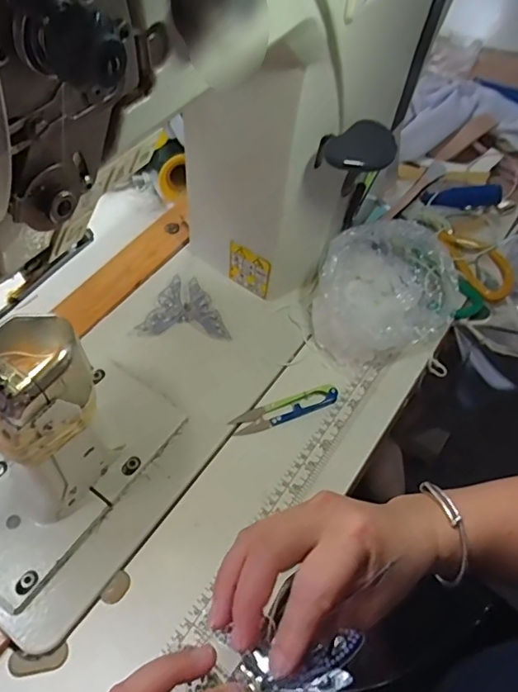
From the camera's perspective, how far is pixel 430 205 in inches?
24.31

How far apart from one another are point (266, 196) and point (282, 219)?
0.03 metres

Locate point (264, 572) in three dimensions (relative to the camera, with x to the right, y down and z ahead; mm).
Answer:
(3, 113, 262)

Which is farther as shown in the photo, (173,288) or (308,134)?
(173,288)

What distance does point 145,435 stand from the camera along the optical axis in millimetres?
465

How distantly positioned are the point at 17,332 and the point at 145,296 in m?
0.23

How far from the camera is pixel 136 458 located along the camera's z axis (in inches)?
17.74

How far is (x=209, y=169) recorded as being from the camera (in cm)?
47.6

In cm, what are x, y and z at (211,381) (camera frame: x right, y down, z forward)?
(-4.5, 3.4, 50.1)

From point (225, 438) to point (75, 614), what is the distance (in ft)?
0.59

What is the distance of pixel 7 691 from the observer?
0.37 m

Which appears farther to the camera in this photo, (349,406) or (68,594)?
(349,406)

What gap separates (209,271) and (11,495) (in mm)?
286

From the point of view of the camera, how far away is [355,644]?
0.26m

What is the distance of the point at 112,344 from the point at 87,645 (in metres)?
0.25

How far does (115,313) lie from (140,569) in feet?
0.79

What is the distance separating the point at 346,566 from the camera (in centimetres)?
25.8

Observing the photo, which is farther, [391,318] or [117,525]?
[391,318]

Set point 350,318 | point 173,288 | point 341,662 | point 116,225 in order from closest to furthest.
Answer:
point 341,662 < point 350,318 < point 173,288 < point 116,225

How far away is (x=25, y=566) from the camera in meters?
0.40

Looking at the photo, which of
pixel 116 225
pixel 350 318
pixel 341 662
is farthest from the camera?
pixel 116 225

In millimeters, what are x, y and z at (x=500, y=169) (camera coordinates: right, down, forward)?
(316, -231, 687)

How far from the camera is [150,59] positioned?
209 millimetres
